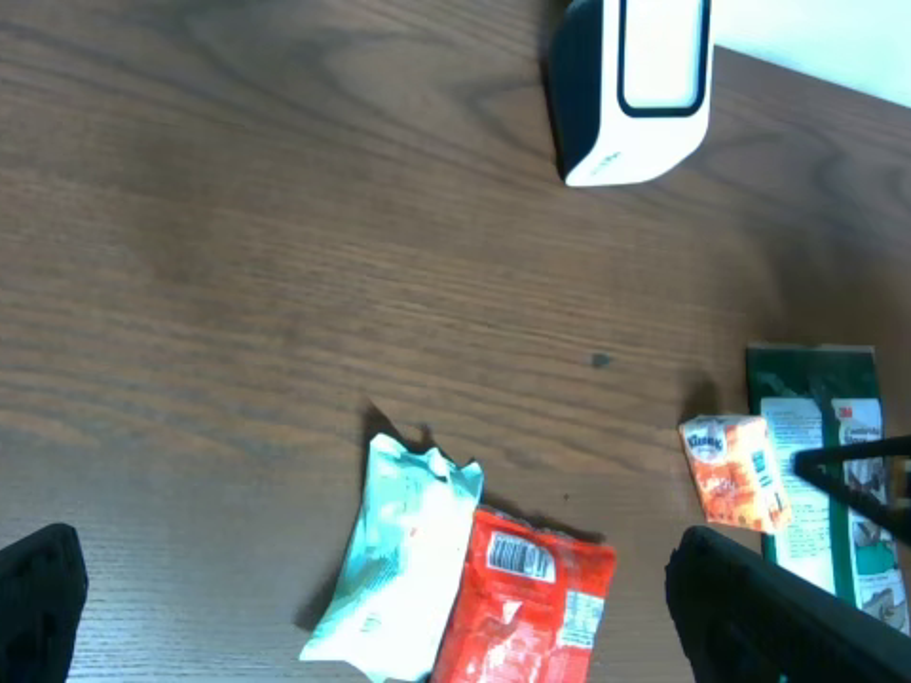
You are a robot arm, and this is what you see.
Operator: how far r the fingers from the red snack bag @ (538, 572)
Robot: approximately 30.5 centimeters
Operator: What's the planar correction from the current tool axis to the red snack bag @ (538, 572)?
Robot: right 9.9 centimeters, then down 21.1 centimeters
